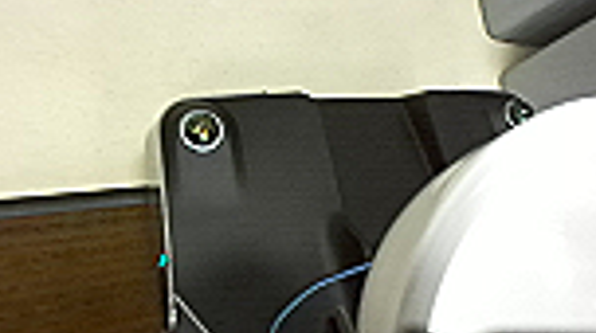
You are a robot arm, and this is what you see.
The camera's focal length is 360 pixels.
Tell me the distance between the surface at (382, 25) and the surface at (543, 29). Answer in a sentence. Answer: The surface at (543, 29) lies at a distance from the surface at (382, 25) of about 46.7 centimeters.
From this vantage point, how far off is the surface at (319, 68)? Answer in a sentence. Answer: Along the camera's viewing axis, the surface at (319, 68) is 88.7 centimeters out.
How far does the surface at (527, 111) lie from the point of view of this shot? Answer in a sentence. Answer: The surface at (527, 111) sits 63.0 centimeters from the camera.
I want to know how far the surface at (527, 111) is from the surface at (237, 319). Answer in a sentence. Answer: The surface at (237, 319) lies at a distance from the surface at (527, 111) of about 59.2 centimeters.
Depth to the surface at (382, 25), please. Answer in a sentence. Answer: Seen from the camera, the surface at (382, 25) lies at a depth of 97.2 centimeters.
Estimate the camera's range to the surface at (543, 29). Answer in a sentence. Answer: The z-distance from the camera to the surface at (543, 29) is 101.4 centimeters.
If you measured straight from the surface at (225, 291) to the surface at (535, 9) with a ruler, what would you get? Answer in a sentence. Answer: The actual distance between the surface at (225, 291) and the surface at (535, 9) is close to 107.3 centimeters.
